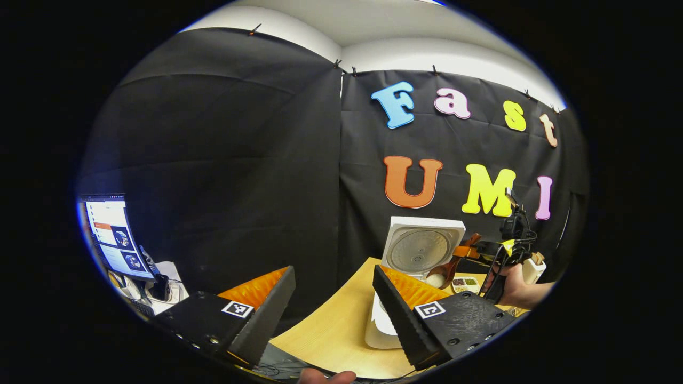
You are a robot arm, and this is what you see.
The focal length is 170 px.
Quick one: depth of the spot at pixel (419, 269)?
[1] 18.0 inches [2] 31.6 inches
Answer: [1] 18.0 inches
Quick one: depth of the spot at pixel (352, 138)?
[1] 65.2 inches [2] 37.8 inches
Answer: [2] 37.8 inches
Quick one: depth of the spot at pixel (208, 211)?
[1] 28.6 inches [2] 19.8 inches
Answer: [2] 19.8 inches
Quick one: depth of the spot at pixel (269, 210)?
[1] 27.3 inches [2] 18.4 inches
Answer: [1] 27.3 inches
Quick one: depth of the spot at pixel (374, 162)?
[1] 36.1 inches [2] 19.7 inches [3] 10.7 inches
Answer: [1] 36.1 inches
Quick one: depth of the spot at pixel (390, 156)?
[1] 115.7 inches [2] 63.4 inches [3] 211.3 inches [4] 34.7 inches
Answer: [4] 34.7 inches
